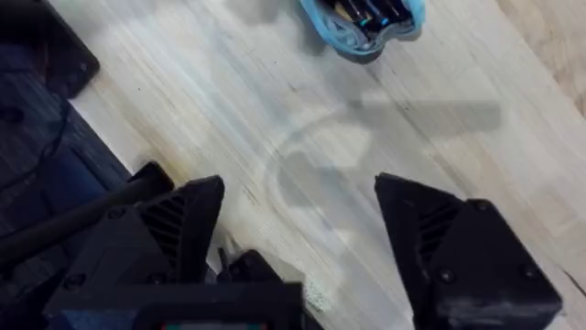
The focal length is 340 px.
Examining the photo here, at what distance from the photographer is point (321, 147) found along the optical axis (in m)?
0.392

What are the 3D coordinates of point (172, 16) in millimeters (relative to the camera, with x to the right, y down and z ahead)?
(-145, -168, 391)

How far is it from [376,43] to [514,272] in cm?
26.0

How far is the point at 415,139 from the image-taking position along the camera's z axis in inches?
14.65

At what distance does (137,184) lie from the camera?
15.48 inches

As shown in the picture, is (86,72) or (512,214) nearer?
(512,214)

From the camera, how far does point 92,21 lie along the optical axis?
409mm

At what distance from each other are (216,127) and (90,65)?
17.4cm

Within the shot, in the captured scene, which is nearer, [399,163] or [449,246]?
[449,246]

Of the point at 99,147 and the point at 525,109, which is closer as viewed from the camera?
the point at 525,109

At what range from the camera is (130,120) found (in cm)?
42.7

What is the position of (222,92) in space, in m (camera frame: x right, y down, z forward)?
(-0.088, -0.081, 0.399)

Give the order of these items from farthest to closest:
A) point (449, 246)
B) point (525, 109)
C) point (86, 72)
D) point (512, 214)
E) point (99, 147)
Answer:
point (99, 147) → point (86, 72) → point (512, 214) → point (525, 109) → point (449, 246)

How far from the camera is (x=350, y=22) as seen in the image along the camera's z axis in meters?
0.321

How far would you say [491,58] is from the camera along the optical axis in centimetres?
34.3

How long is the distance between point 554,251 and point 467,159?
0.142 m

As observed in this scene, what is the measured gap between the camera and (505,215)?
1.225 feet

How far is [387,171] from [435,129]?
0.069 m

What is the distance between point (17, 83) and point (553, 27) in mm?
1747

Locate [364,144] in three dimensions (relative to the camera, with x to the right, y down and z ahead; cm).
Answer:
(7.7, -1.8, 38.3)

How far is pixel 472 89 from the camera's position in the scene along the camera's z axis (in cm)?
35.2

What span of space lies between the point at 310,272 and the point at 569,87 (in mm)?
348

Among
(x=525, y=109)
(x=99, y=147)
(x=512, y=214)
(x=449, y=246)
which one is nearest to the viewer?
(x=449, y=246)
